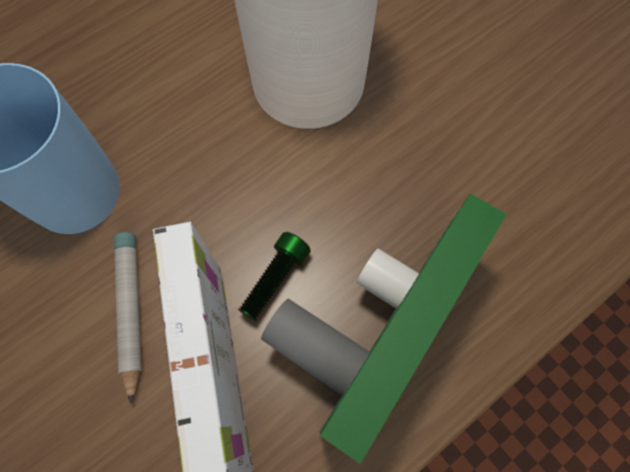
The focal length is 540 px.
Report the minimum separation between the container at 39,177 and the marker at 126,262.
around 0.020 metres
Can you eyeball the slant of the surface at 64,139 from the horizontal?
around 90°
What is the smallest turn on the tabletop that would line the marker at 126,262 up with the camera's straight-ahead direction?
around 8°
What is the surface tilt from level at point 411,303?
around 0°
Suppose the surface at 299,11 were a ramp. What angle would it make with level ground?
around 90°
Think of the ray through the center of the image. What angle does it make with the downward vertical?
around 19°
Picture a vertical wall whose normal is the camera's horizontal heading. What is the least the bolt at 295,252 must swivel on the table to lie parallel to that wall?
around 58°
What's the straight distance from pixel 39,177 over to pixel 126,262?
around 0.087 metres
